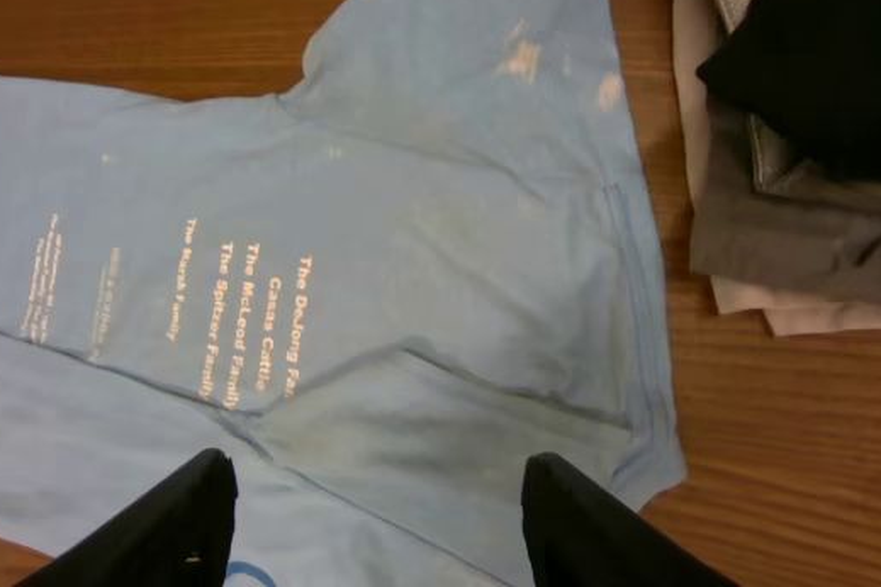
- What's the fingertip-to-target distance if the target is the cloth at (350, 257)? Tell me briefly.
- 0.268 m.
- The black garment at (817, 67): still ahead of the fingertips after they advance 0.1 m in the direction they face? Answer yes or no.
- yes
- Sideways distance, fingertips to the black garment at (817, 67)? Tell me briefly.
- Roughly 0.145 m to the right.
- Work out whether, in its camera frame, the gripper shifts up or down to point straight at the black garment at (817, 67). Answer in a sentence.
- Move up in the image.
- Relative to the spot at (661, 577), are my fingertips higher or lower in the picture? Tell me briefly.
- In the picture, the fingertips appear higher than the spot at (661, 577).
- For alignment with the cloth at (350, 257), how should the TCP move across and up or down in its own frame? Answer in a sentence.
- Shift 0.019 m to the left and 0.064 m down.
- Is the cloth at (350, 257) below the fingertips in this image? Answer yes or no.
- No.
